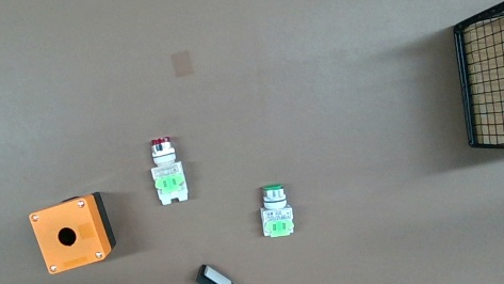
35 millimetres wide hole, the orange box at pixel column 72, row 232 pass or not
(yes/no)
No.

